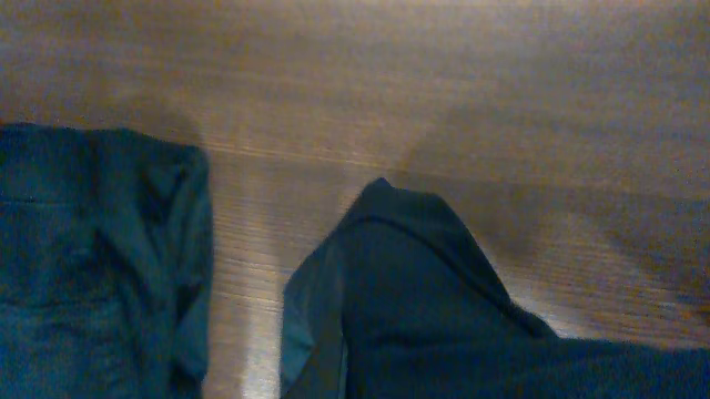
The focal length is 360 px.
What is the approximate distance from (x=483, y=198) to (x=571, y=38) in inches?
4.78

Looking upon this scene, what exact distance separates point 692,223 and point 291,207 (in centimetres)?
25.0

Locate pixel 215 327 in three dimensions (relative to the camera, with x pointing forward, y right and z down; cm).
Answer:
(24.5, -9.6, 8.7)

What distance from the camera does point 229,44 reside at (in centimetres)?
26.4

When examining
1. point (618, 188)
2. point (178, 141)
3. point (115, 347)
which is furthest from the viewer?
point (178, 141)

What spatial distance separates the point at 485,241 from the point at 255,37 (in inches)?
8.47

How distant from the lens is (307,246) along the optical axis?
0.797 ft

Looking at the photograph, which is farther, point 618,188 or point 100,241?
point 618,188

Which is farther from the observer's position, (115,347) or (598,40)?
(598,40)

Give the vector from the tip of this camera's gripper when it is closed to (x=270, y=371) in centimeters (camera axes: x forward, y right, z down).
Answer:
(14.3, -5.6, 8.0)

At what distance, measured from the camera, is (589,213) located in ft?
0.73

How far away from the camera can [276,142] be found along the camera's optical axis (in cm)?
25.2

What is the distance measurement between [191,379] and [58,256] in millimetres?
110

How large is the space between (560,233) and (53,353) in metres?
0.28

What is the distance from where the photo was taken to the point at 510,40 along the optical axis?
0.24 meters

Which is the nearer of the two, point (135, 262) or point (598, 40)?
point (135, 262)

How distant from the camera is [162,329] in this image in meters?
0.21

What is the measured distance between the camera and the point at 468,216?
0.762ft

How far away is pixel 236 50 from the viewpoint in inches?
10.33

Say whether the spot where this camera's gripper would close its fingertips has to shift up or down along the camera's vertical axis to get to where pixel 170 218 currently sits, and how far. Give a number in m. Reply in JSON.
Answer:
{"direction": "up", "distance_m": 0.022}

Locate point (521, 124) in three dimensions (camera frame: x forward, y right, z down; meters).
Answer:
(0.233, 0.108, -0.049)

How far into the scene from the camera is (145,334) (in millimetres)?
208

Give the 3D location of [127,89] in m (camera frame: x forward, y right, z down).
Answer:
(0.270, -0.173, -0.084)

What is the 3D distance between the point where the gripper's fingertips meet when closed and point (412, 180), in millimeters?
155

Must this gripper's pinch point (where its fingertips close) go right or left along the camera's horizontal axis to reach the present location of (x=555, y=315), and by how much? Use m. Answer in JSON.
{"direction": "right", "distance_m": 0.124}

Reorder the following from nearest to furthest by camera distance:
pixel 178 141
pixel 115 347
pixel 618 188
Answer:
pixel 115 347 < pixel 618 188 < pixel 178 141

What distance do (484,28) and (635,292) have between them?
193mm
